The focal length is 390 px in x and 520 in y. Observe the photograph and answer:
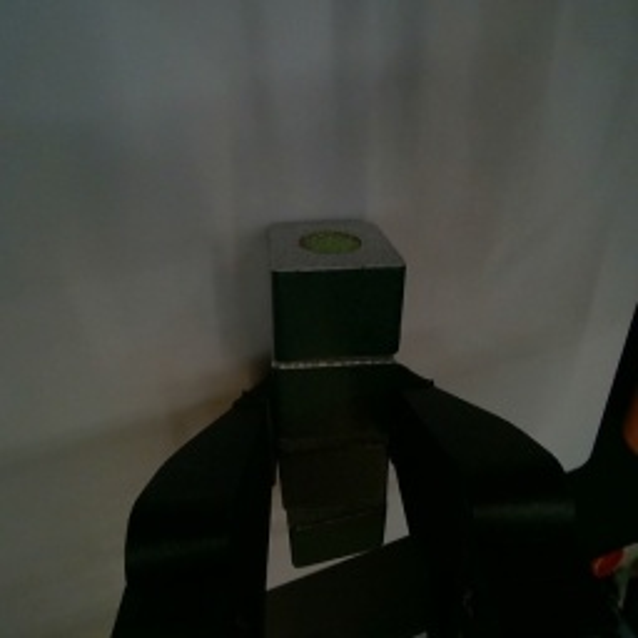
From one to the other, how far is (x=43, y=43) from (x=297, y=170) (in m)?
0.058

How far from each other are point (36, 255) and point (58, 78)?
0.034 m

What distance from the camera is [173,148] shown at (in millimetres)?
94

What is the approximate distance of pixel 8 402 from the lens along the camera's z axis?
0.112 meters

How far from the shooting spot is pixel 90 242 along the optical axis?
99mm

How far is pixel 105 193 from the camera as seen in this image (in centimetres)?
9.5

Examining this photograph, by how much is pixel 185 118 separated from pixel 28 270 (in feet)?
0.165

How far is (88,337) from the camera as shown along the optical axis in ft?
0.358

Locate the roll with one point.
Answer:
(332, 312)

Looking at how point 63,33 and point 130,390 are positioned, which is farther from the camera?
point 130,390

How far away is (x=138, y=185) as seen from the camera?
0.314 feet

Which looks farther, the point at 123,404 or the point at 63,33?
the point at 123,404

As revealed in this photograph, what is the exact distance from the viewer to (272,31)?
0.088 m

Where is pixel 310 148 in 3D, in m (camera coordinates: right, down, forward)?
(-0.003, -0.034, 0.101)

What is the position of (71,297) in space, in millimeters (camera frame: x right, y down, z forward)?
(-67, -5, 104)

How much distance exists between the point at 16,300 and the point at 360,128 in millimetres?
96

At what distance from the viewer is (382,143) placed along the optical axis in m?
0.104
